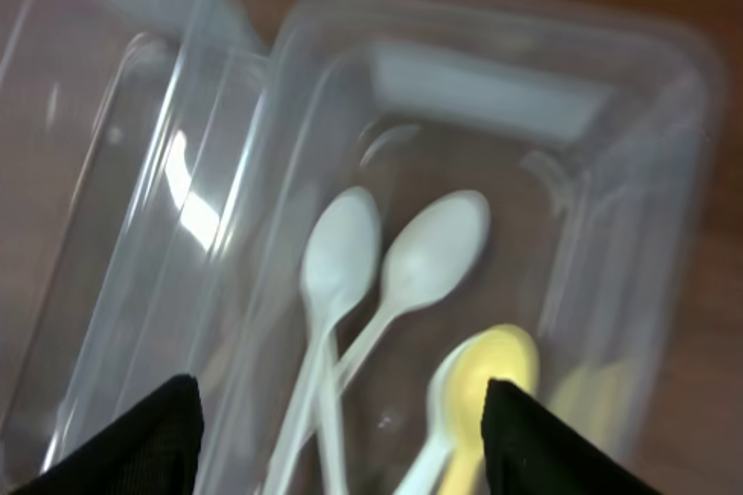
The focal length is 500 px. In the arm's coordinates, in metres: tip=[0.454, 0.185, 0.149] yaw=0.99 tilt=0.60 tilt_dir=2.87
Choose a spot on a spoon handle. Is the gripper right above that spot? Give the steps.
Spoon handle: pixel (361, 348)
Spot straight below the gripper: (406, 331)
Gap right in the image ≈ -0.021 m
Gap up in the image ≈ -0.008 m
Image right, in the arm's axes = (cos(yaw), sin(yaw)) = (cos(0.99), sin(0.99)) = (0.549, 0.836)
Image up, in the arm's axes = (-sin(yaw), cos(yaw)) = (-0.836, 0.549)
Move = gap right * image right + gap up * image up = -0.021 * (0.549, 0.836) + (-0.008) * (-0.836, 0.549) = (-0.005, -0.022) m
Target = tip + move = (0.454, 0.185) + (-0.005, -0.022) = (0.449, 0.163) m
Length of the move = sqrt((-0.005)^2 + (-0.022)^2) = 0.023 m
Lined up (within 0.02 m)? 0.023 >= 0.02, so no
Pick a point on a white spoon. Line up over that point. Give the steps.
White spoon: pixel (340, 259)
Spot straight below the gripper: (406, 331)
Gap right in the image ≈ -0.029 m
Gap up in the image ≈ 0.035 m
Image right, in the arm's axes = (cos(yaw), sin(yaw)) = (cos(0.99), sin(0.99)) = (0.549, 0.836)
Image up, in the arm's axes = (-sin(yaw), cos(yaw)) = (-0.836, 0.549)
Move = gap right * image right + gap up * image up = -0.029 * (0.549, 0.836) + 0.035 * (-0.836, 0.549) = (-0.045, -0.005) m
Target = tip + move = (0.454, 0.185) + (-0.045, -0.005) = (0.409, 0.180) m
Length of the move = sqrt((-0.045)^2 + (-0.005)^2) = 0.045 m
Lined up already (within 0.02 m)? 0.045 >= 0.02, so no
